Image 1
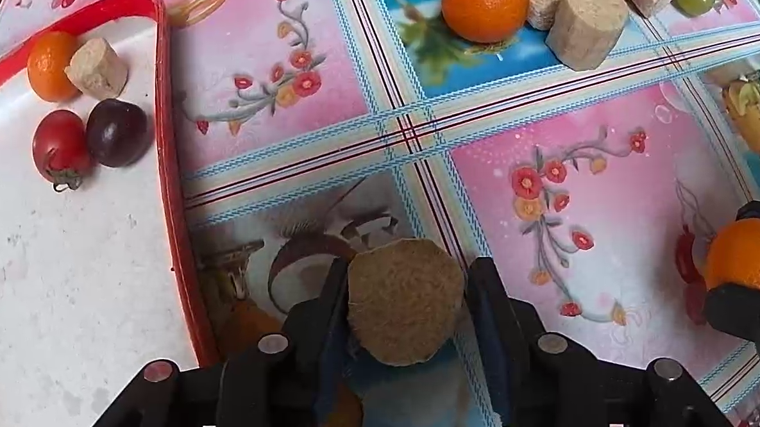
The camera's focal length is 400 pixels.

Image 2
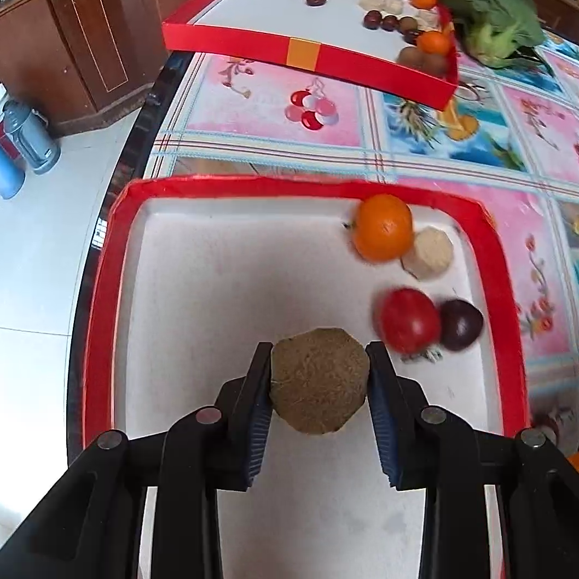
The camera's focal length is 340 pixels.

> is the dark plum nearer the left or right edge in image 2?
right
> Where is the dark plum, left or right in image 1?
left
